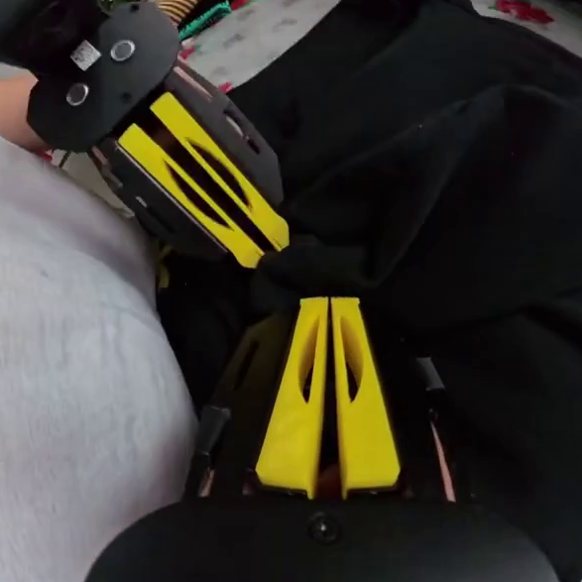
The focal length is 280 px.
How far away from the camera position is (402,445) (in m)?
0.059

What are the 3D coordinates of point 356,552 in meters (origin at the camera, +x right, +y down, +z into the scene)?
(0.011, 0.047, 0.035)

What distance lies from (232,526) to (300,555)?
15 mm

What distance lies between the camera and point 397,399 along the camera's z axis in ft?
0.236

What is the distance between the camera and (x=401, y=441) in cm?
6.0

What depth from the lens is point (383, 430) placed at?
0.209 feet

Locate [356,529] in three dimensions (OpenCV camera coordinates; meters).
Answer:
(0.011, 0.044, 0.039)

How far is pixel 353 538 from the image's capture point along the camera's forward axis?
0.038m

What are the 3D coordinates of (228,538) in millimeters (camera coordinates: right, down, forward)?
(-13, 47, 40)

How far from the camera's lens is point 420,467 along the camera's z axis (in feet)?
0.176

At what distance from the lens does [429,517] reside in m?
0.038

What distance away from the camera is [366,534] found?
3.8cm

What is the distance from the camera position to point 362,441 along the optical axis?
62mm
